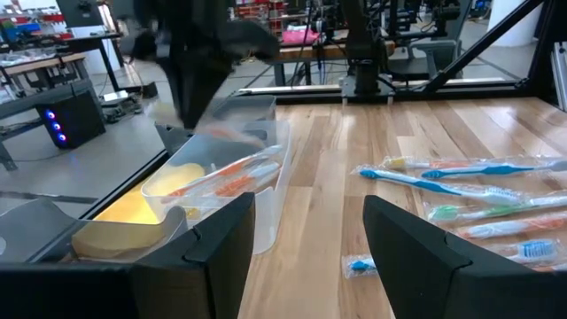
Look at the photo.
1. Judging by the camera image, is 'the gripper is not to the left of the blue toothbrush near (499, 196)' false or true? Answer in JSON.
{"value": "false"}
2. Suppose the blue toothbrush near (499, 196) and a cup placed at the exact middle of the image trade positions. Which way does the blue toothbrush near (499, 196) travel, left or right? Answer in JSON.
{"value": "left"}
